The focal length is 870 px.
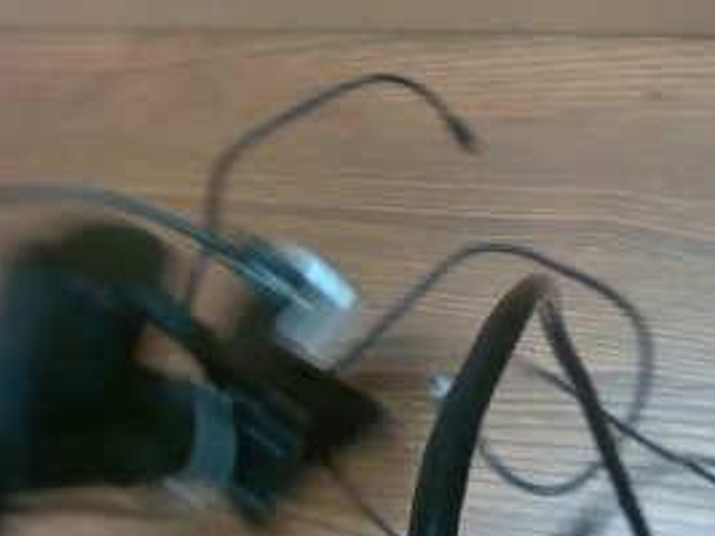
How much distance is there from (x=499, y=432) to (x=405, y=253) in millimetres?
150

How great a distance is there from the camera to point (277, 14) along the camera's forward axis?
742mm

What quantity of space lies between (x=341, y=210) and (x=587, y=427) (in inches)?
9.73

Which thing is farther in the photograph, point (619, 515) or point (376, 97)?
point (376, 97)

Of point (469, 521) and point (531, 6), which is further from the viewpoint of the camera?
point (531, 6)

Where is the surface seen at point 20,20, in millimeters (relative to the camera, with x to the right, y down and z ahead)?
(-325, -241, 878)

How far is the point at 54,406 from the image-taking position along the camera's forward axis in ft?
1.144

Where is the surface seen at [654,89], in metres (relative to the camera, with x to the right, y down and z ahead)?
(0.213, -0.127, 0.605)

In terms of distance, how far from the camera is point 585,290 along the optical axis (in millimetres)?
559

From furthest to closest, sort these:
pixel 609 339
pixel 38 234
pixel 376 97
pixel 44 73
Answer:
pixel 44 73 > pixel 38 234 > pixel 376 97 > pixel 609 339

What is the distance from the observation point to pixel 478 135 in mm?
641

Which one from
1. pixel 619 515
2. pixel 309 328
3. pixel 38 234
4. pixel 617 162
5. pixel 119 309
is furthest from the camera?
pixel 38 234

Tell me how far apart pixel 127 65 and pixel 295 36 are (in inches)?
6.48

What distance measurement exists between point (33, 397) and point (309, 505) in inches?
10.27

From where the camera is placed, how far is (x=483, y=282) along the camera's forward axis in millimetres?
588

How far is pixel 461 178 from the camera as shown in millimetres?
630

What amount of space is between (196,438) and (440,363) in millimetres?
214

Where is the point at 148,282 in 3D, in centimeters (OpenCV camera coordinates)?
(-8.3, 0.6, 35.8)

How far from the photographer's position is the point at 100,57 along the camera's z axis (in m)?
0.824

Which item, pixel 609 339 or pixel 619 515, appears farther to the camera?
pixel 609 339

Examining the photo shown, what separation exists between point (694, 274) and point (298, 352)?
26.5 cm

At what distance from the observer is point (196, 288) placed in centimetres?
66.5

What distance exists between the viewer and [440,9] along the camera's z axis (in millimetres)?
674
